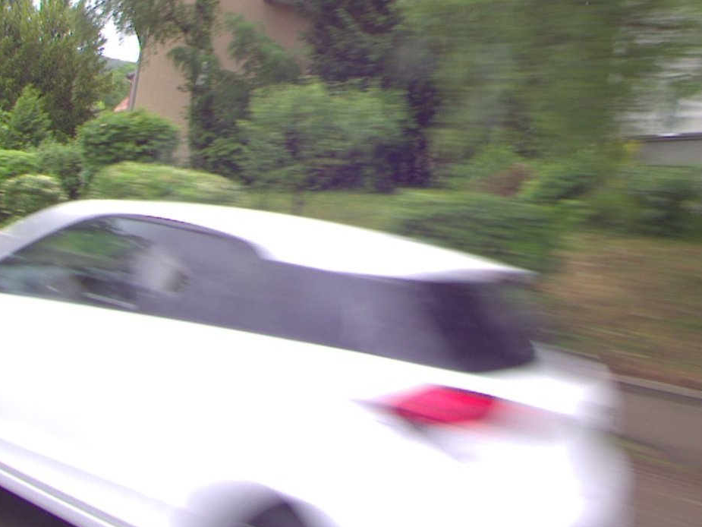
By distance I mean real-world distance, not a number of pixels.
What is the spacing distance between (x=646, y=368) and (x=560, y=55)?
8.02 feet

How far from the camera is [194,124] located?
18333mm

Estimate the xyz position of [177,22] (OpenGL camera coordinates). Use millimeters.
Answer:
(-4351, 5826, -18334)

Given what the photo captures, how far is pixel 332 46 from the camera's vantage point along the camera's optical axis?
711 inches

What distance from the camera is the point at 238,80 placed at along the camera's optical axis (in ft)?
64.0

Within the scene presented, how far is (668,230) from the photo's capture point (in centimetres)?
872

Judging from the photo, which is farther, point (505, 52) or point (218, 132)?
point (218, 132)

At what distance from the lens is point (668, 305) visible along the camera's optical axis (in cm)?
689

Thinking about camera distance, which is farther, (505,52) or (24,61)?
(24,61)

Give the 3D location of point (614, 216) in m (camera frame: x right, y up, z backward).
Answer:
(3.17, 0.55, -9.11)

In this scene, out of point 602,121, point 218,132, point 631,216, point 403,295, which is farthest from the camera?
point 218,132

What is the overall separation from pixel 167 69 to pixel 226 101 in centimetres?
430

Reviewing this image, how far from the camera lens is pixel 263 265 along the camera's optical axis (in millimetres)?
2631

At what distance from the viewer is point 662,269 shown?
25.5 ft

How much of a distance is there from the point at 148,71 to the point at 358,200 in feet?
30.8

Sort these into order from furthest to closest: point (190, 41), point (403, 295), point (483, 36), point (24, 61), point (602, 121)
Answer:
point (24, 61)
point (190, 41)
point (602, 121)
point (483, 36)
point (403, 295)

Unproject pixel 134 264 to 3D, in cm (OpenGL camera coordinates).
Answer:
(-86, 0, -296)

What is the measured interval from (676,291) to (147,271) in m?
5.68

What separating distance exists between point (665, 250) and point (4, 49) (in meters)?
23.2

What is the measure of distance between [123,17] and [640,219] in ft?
38.9

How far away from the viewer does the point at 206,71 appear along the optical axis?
1708cm

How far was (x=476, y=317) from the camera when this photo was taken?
128 inches

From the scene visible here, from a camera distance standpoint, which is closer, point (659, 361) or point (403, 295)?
point (403, 295)
